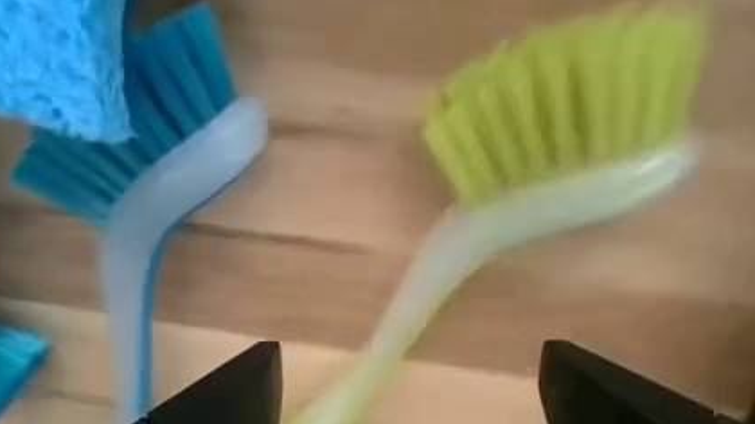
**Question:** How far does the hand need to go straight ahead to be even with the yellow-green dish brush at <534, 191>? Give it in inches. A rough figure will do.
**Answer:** 2

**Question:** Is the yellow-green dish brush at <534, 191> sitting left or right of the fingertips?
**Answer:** right

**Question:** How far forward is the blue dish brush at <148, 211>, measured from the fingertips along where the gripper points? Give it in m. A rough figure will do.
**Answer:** 0.06

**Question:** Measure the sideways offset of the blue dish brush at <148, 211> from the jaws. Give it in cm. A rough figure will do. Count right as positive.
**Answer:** -7

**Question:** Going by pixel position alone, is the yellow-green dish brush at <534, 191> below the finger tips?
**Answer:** no

